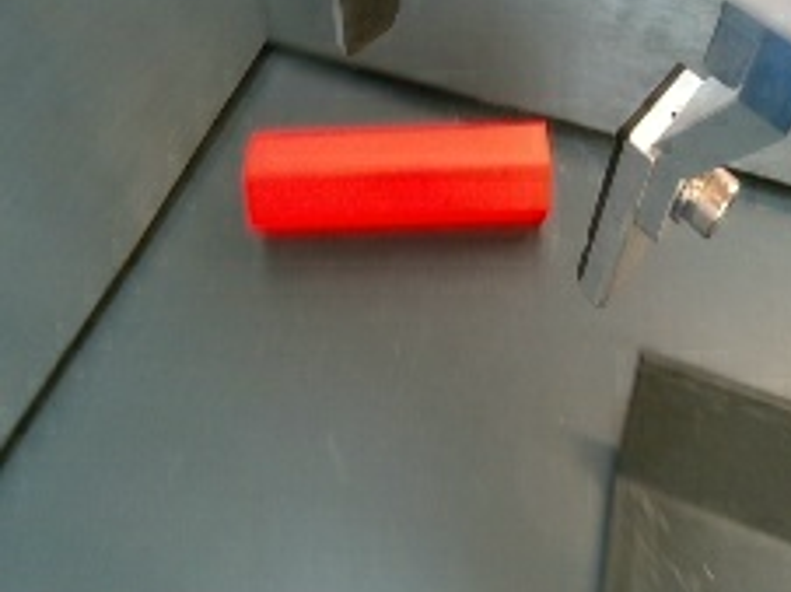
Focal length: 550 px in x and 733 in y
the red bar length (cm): 14.8
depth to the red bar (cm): 26.7
